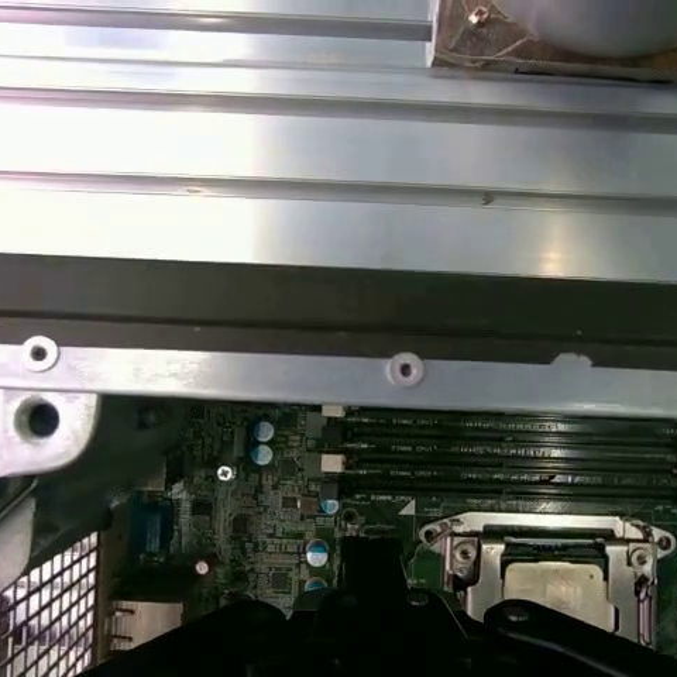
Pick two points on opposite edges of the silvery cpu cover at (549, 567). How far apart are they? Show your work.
Physical size ~ 9.4 cm
Edges: (417, 546), (655, 585)
Apparent size = sqrt((655 - 417)**2 + (585 - 546)**2) = 241 px
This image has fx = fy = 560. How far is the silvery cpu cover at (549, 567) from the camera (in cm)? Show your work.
Depth = focal length * physical size / apparent size = 560 * 9.4 / 241 = 21.8 cm
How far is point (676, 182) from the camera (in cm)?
26.1
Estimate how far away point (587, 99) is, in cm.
26.1
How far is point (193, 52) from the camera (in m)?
0.259
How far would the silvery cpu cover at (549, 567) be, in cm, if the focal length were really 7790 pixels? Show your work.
Depth = focal length * physical size / apparent size = 7790 * 9.4 / 241 = 303.8 cm
